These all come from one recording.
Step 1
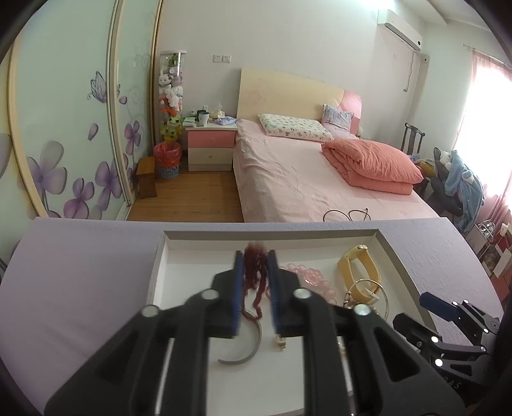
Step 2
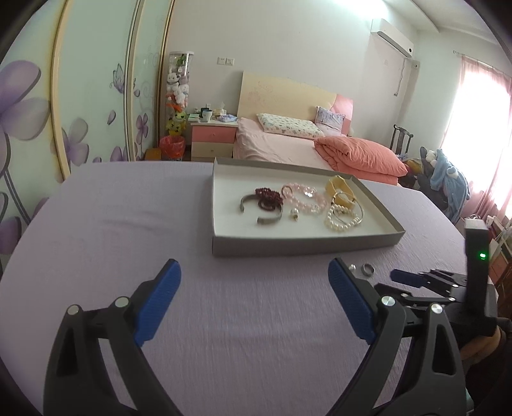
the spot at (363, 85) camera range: 2.0 m
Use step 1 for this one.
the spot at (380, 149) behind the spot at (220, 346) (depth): 1.0 m
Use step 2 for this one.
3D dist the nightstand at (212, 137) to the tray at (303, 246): 1.8 m
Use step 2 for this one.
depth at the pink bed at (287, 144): 1.6 m
